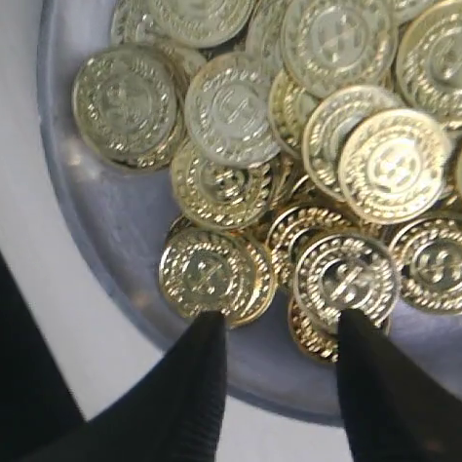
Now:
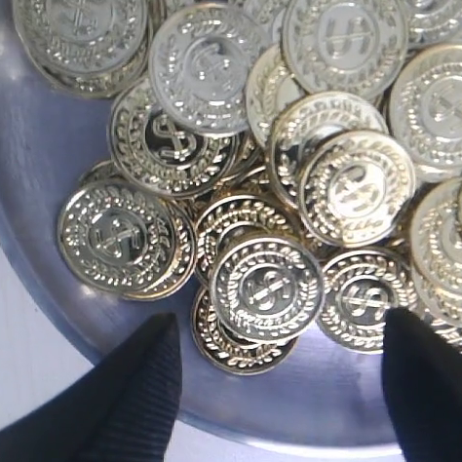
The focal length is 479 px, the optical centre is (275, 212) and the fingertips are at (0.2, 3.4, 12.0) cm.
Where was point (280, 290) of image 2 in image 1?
[356, 279]
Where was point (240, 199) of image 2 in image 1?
[295, 210]
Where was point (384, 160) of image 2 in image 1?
[410, 131]
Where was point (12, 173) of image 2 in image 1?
[113, 251]
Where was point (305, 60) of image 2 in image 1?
[309, 73]
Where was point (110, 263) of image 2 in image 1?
[208, 300]
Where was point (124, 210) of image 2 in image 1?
[204, 251]
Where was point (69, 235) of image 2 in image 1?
[170, 286]
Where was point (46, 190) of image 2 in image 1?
[142, 256]
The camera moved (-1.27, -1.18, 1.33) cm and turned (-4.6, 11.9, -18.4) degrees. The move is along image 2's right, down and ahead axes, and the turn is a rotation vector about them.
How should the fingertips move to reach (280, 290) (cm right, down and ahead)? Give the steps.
Same point in image 1: (356, 279)
Lens distortion: small
Without the rotation = (356, 279) rotated by (4.6, -11.9, 18.4) degrees = (238, 246)
Parallax in y = 246 − 290 = -44 px
Pixels from centre = 246 − 212 = 34 px
Depth = (focal length × move down − pixels from centre × move ahead) ÷ parallax = (479 × (-1.18) − 34 × 1.33) ÷ (-44) = (-565.22 − 45.22) ÷ (-44) = -610.44 ÷ (-44) = 13.9 cm
Right of the camera = (x − centre x) × depth ÷ focal length = (280 − 275) × 13.9 ÷ 479 = 0.1 cm
Down from the camera = (y − centre y) × depth ÷ focal length = (290 − 212) × 13.9 ÷ 479 = 2.3 cm
Offset = (right, down, depth) − fingertips = (0.1, 2.3, 13.9) − (0.2, 3.4, 12.0) = (-0.1, -1.1, 1.9) cm
Between the fingers? no
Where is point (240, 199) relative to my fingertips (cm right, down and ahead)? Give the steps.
Same point in image 1: (295, 210)
Lens distortion: small
Without the rotation = (295, 210) rotated by (4.6, -11.9, 18.4) degrees = (202, 162)
Parallax in x = 202 − 240 = -38 px
Pixels from centre = 202 − 275 = -73 px
Depth = (focal length × move right − pixels from centre × move ahead) ÷ parallax = (479 × (-1.27) − (-73) × 1.33) ÷ (-38) = (-608.33 − (-97.09)) ÷ (-38) = -511.24 ÷ (-38) = 13.5 cm
Right of the camera = (x − centre x) × depth ÷ focal length = (240 − 275) × 13.5 ÷ 479 = -1.0 cm
Down from the camera = (y − centre y) × depth ÷ focal length = (199 − 212) × 13.5 ÷ 479 = -0.4 cm
Offset = (right, down, depth) − fingertips = (-1.0, -0.4, 13.5) − (0.2, 3.4, 12.0) = (-1.2, -3.8, 1.5) cm
Between the fingers? no
